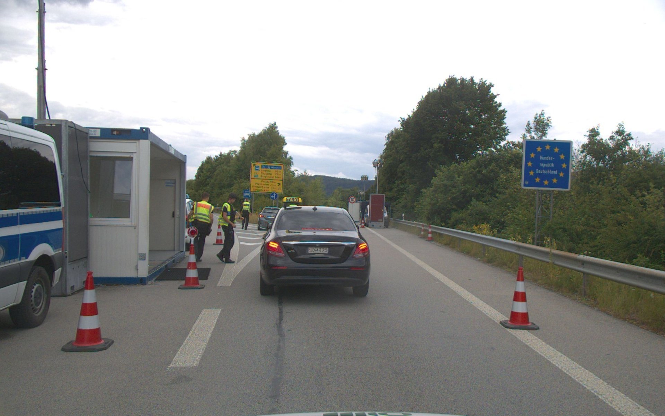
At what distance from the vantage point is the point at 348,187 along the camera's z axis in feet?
151

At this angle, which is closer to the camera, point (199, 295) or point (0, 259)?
point (0, 259)

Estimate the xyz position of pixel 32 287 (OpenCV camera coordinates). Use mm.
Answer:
(-3503, 908, 6407)

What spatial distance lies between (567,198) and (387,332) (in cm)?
1724

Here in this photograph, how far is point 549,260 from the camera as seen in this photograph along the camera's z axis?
39.9ft

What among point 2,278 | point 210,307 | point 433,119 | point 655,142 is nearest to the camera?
point 2,278

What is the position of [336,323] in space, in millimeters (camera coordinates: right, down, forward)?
(-27, 1528, 7559)

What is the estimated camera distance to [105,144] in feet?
33.8

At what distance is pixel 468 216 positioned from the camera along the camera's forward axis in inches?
1063

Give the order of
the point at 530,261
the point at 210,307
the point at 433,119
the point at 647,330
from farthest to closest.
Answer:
the point at 433,119, the point at 530,261, the point at 210,307, the point at 647,330

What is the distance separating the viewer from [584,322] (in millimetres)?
7802

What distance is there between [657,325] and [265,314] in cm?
536

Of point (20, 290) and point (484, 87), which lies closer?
point (20, 290)

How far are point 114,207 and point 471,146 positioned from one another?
112 feet

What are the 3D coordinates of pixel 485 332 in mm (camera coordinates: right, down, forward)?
(1882, 1554, 7116)

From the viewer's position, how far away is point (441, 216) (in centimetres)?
2944

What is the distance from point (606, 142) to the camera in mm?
20637

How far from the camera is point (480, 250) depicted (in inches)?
754

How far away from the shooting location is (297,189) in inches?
2639

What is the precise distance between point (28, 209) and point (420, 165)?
42784mm

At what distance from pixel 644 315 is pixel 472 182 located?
20927 millimetres

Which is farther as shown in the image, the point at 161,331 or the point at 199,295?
the point at 199,295

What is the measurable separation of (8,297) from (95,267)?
4.41 metres
